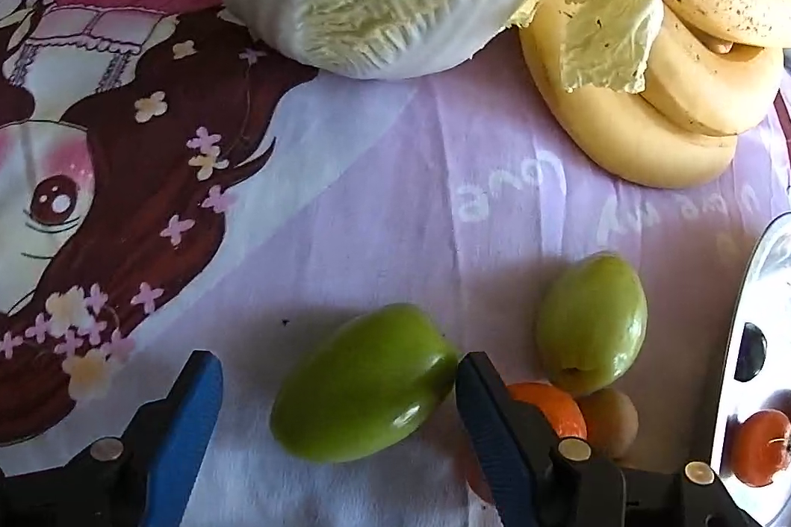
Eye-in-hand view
Does the left side of the frame lie nearer to the cartoon-print cloth located at (28, 172) than the right side does? -> yes
For someone behind the camera facing the same way, is the cartoon-print cloth located at (28, 172) on their right-hand side? -> no
